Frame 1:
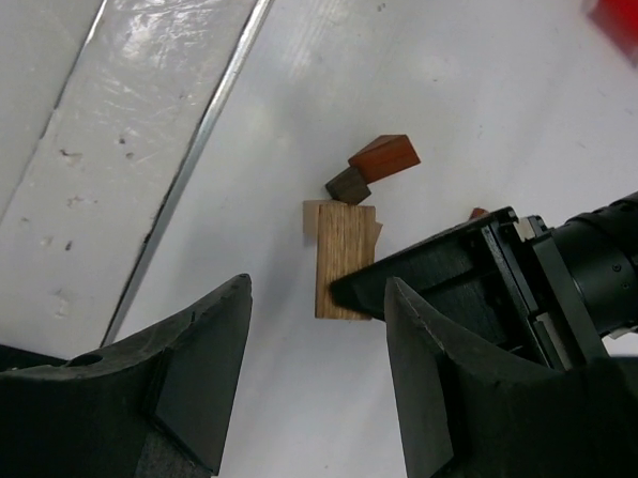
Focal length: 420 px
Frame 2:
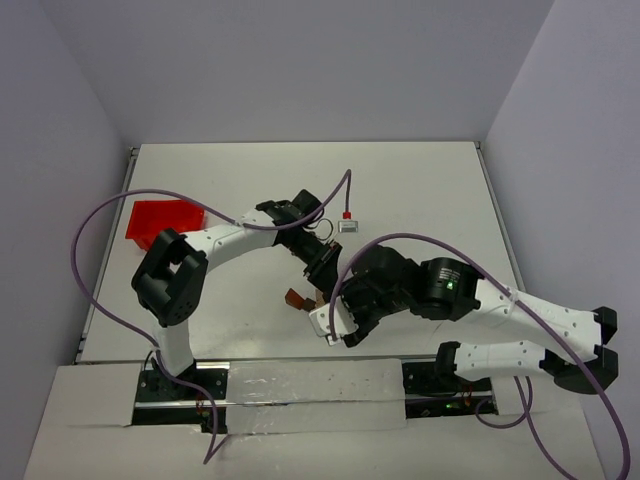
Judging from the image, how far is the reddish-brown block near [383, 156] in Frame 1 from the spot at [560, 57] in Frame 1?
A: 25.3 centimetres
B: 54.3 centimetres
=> A
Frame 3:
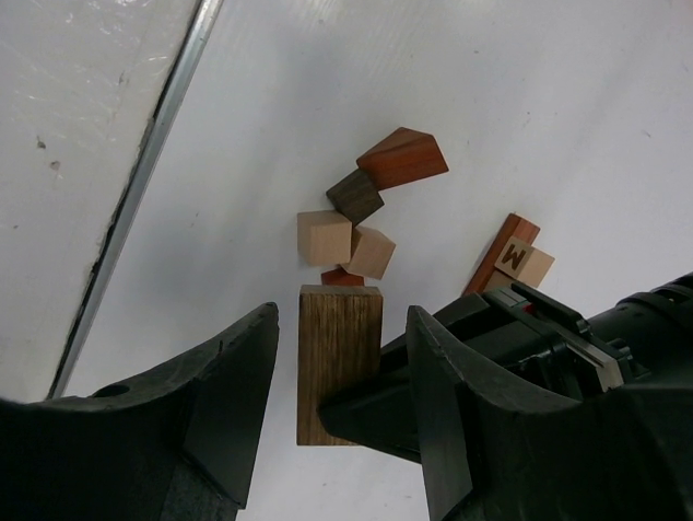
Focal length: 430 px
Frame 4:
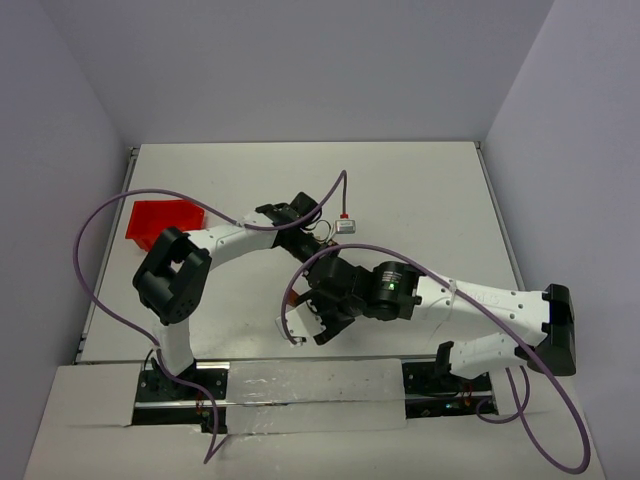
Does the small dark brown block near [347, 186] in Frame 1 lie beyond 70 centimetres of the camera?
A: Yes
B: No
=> B
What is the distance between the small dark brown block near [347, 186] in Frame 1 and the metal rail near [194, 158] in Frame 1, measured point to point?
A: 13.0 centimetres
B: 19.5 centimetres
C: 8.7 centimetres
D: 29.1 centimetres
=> A
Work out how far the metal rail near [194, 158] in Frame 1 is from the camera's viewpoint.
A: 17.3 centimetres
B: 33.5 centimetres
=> B
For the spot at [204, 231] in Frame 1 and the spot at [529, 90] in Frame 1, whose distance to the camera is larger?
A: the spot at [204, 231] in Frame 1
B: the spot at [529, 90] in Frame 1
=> B
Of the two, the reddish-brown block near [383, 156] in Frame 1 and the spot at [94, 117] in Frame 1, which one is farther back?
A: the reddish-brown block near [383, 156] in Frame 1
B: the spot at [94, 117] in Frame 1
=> A
